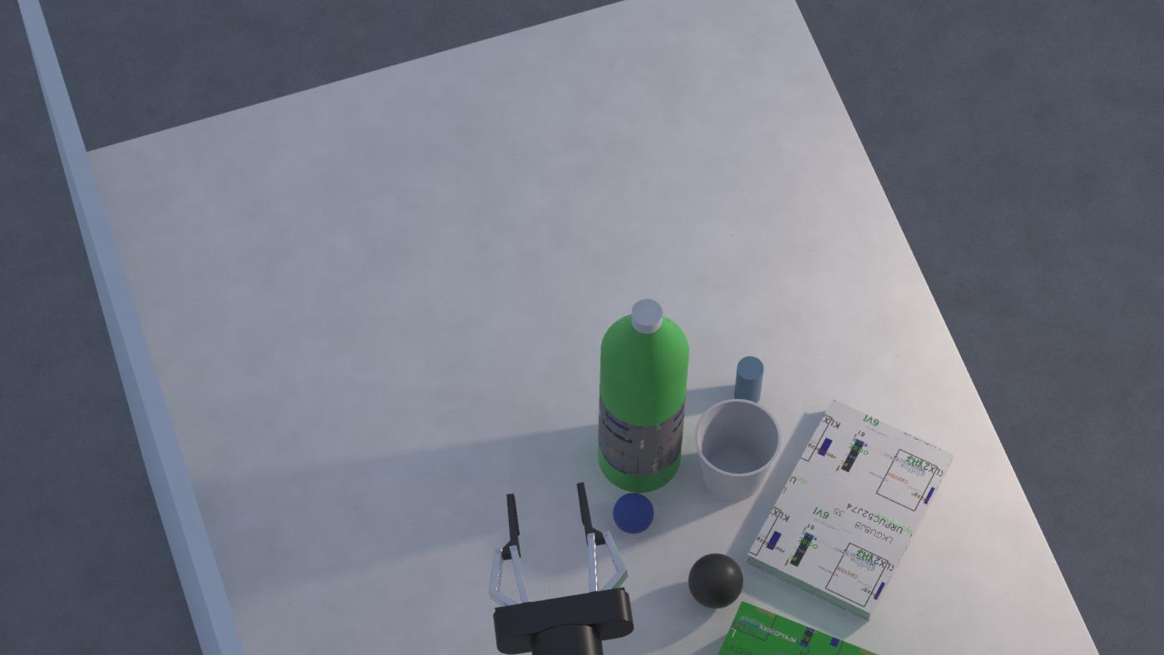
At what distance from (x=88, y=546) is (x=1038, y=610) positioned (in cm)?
146.7

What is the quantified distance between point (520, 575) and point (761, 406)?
36.2cm

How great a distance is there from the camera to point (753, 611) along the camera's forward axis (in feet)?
9.792

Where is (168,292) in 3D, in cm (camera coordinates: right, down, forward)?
(-45.1, -3.9, 323.6)

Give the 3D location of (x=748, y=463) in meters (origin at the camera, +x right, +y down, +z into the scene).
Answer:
(0.176, 0.144, 3.136)

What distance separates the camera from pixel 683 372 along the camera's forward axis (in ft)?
9.632

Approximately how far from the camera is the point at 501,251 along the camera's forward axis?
326.4cm

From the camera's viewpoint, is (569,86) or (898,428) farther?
(569,86)

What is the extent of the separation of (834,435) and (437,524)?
1.406ft

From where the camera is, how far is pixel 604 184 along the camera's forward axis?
3.306 meters

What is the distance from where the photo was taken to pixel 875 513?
3.091 metres

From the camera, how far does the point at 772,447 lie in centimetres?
308.1

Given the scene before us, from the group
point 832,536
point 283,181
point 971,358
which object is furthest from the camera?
point 971,358

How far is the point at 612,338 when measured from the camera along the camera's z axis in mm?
2923

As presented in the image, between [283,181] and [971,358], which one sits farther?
[971,358]

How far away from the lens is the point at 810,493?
3102 mm

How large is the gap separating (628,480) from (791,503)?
0.564 feet
